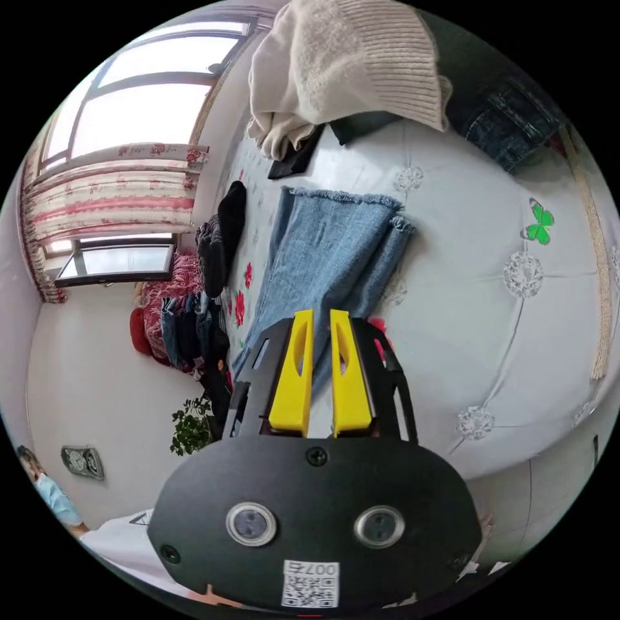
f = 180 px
Q1. Of the spot at pixel <172, 206> and the spot at pixel <457, 269>, which lies nearer to the camera?
A1. The spot at pixel <457, 269>

Q2. What's the camera's distance to the spot at pixel <417, 347>?
A2. About 142 millimetres

Q3. Find the distance between the spot at pixel <388, 305> and the camera.
A3. About 167 millimetres

